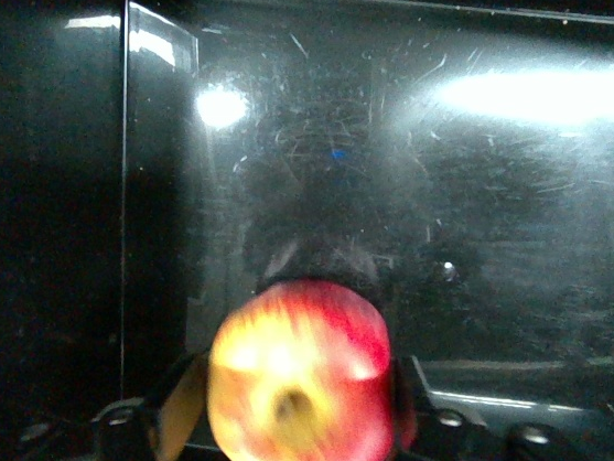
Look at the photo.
Seen from the camera, pixel [169, 62] lies at a depth of 0.182 m.
The Euclidean distance from pixel [311, 211] to pixel [169, 62] measures 0.087 m.
Seen from the camera, pixel [98, 286] lies further off than pixel [115, 454] by about 0.088 m.
Pixel [286, 437] has a depth from the camera of 0.133 m.
